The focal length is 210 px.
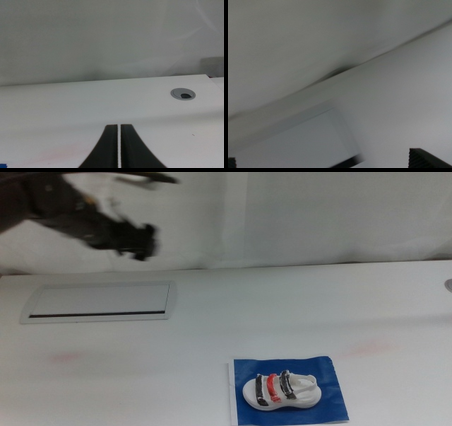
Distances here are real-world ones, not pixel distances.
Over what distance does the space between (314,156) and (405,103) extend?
160 millimetres

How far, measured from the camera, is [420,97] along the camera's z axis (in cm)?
33.4

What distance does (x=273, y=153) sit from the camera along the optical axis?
318mm

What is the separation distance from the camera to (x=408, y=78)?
34.6cm

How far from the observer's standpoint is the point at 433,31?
1.202ft

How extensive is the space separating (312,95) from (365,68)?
0.326ft

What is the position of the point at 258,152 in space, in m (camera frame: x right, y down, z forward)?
(-0.124, 0.105, 0.322)

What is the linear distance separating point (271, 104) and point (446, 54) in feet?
0.973

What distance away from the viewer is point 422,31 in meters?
0.367

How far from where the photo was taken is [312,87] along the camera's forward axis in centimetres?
34.5

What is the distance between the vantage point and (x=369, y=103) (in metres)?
0.340

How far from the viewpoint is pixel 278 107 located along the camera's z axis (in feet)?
1.128

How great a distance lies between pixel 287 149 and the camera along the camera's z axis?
0.319 meters

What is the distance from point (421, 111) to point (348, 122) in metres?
0.113

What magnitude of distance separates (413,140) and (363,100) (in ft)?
0.311

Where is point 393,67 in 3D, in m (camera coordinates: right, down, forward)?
(0.089, -0.028, 0.354)

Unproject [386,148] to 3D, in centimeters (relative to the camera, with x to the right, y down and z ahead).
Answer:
(6.9, 9.6, 31.4)

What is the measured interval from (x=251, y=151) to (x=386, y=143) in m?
0.208
